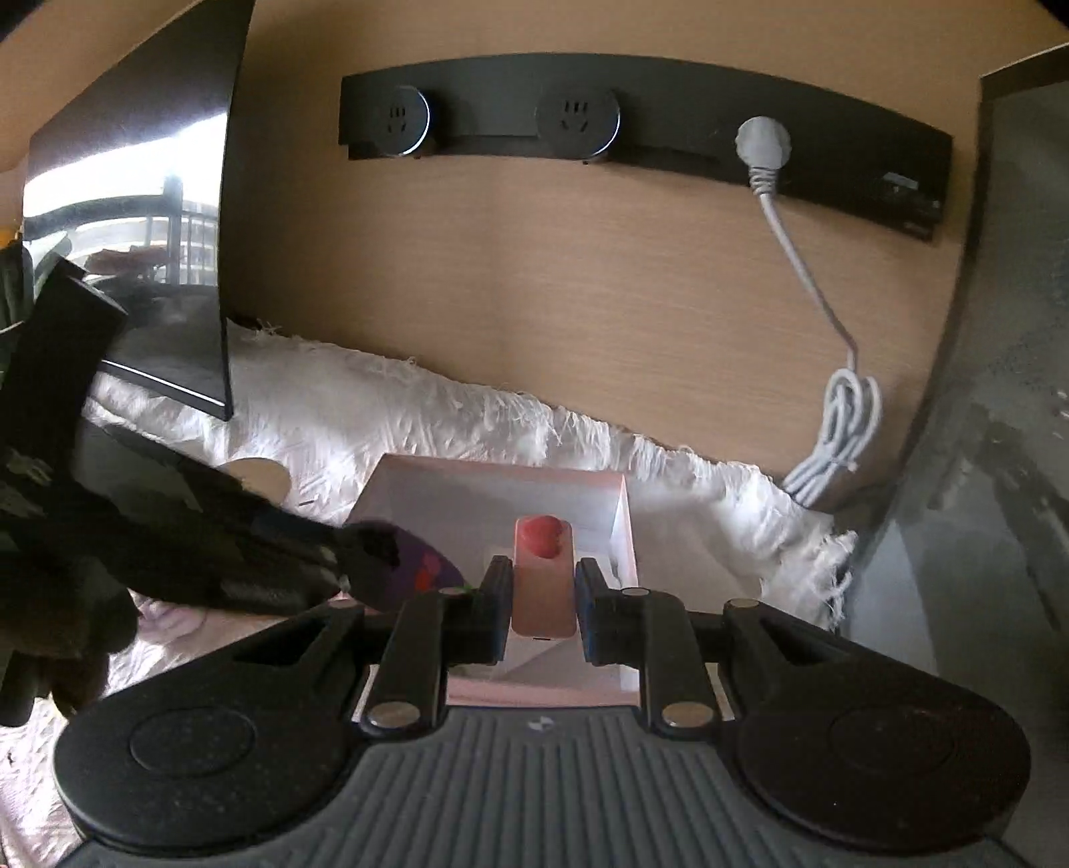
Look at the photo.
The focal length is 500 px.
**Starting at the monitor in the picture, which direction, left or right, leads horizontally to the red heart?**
right

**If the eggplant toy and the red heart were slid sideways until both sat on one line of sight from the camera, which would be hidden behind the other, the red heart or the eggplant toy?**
the eggplant toy

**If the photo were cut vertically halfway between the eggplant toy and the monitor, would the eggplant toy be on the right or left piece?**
right

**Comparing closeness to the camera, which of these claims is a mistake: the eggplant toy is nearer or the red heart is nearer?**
the eggplant toy is nearer

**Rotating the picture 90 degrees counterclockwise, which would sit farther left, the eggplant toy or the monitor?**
the monitor

